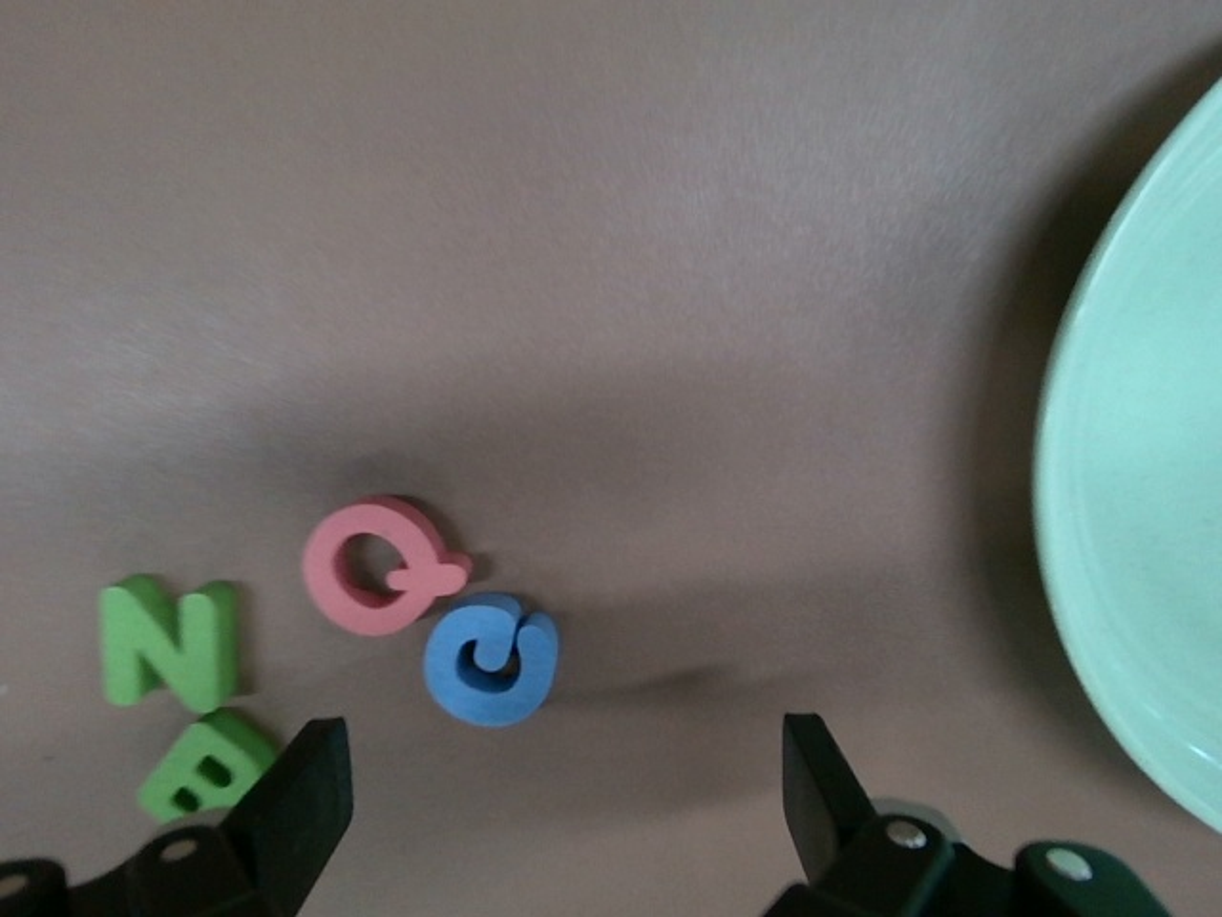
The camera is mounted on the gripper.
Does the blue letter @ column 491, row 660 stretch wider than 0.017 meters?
yes
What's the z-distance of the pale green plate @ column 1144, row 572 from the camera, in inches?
6.6 inches
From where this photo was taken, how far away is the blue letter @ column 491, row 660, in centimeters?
17.8 centimeters
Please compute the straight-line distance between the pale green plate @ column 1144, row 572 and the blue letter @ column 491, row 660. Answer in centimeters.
15.3 centimeters
